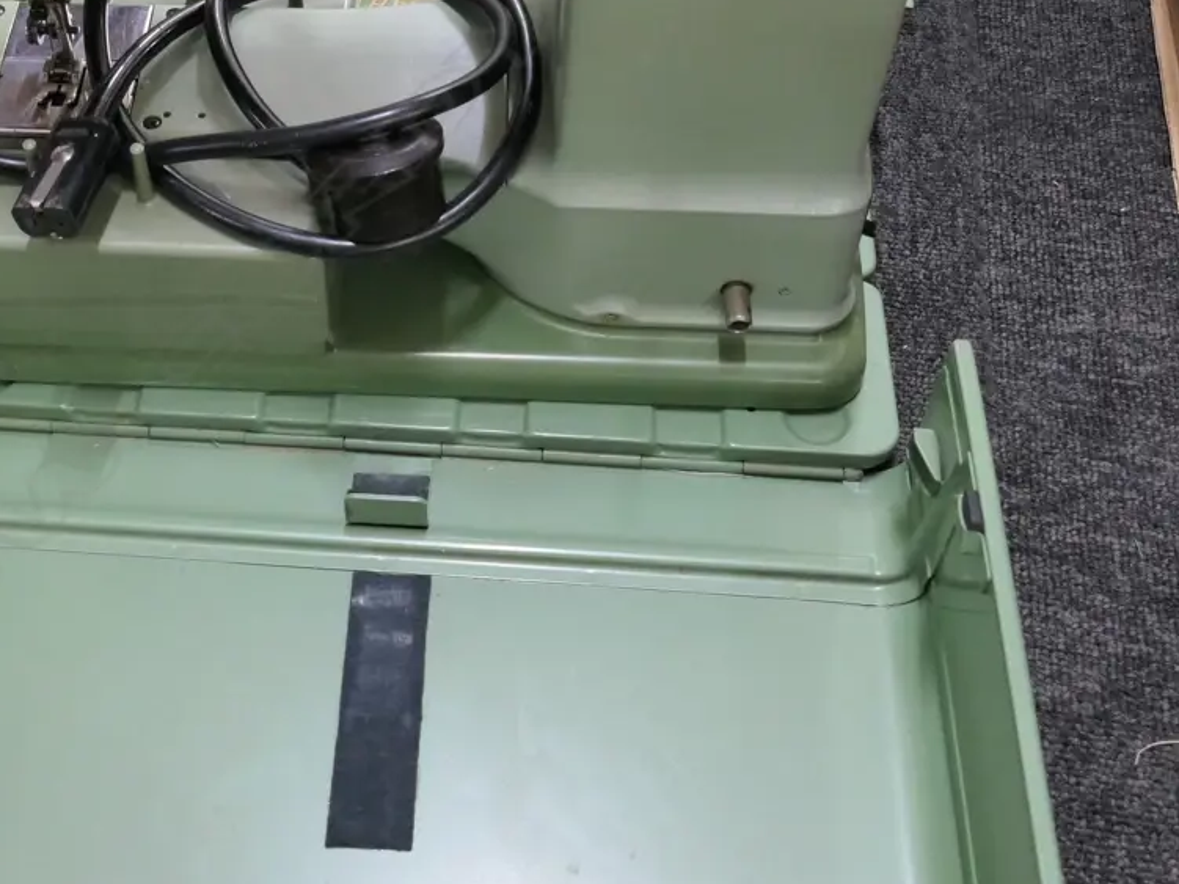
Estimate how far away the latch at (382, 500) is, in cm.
65.8
